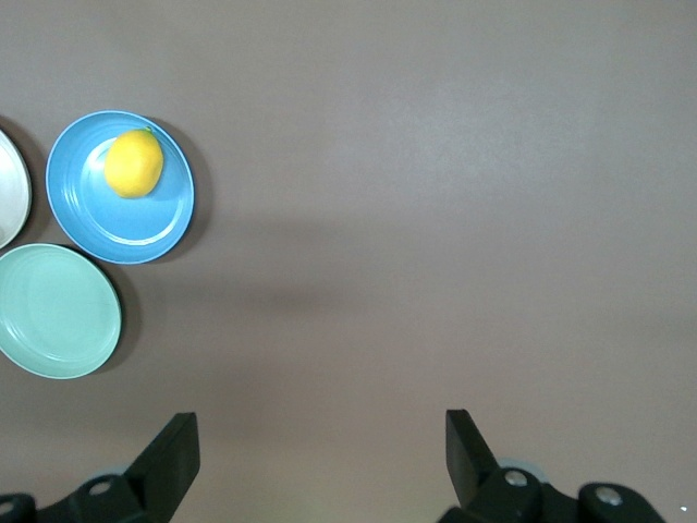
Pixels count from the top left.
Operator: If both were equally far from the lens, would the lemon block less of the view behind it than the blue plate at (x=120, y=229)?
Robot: yes
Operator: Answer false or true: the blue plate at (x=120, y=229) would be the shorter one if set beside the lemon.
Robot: false
